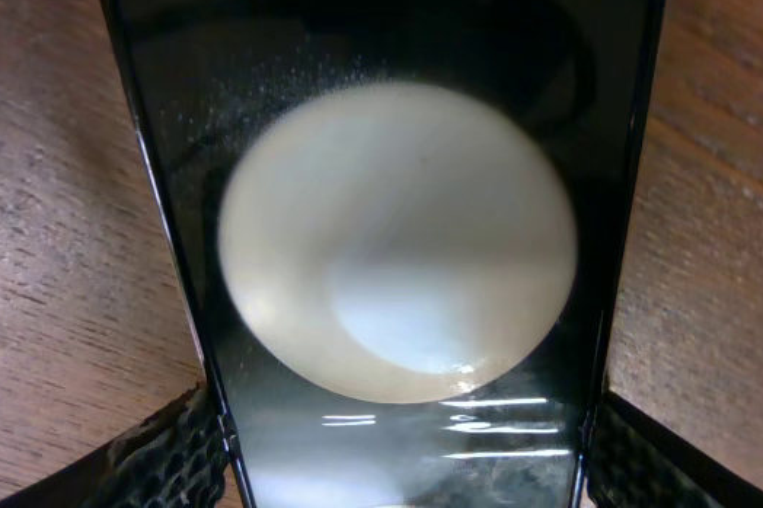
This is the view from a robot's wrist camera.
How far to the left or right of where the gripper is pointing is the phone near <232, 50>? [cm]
2.5 centimeters left
